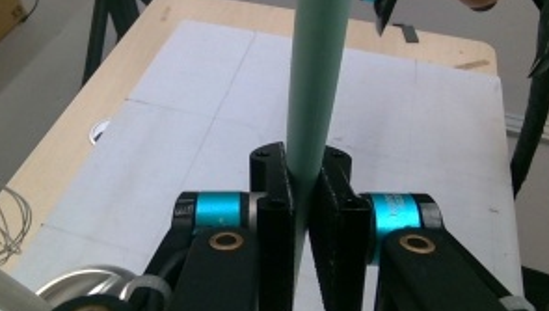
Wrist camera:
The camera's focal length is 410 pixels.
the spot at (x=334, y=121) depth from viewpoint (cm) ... 54
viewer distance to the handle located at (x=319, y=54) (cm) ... 8
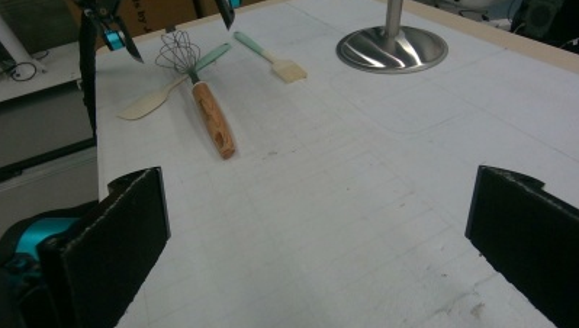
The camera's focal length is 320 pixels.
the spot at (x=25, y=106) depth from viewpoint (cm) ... 171
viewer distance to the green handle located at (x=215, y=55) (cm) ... 47
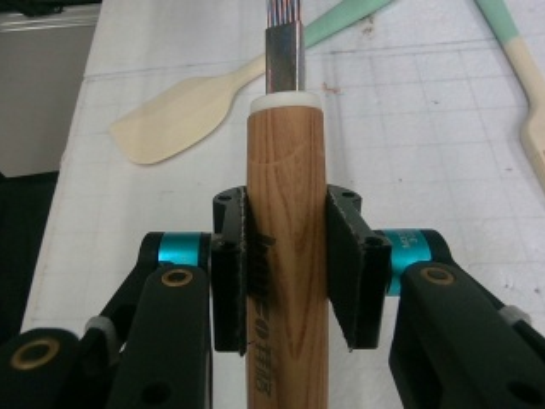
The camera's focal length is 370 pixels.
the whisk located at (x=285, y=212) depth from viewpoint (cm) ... 8
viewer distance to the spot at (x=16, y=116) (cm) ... 101
